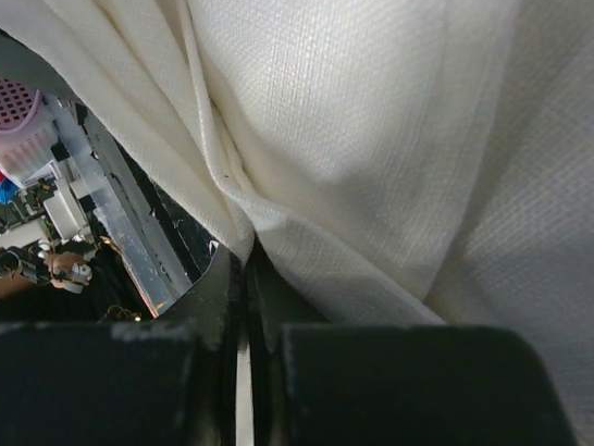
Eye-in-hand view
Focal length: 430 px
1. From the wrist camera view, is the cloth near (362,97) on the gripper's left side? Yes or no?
No.
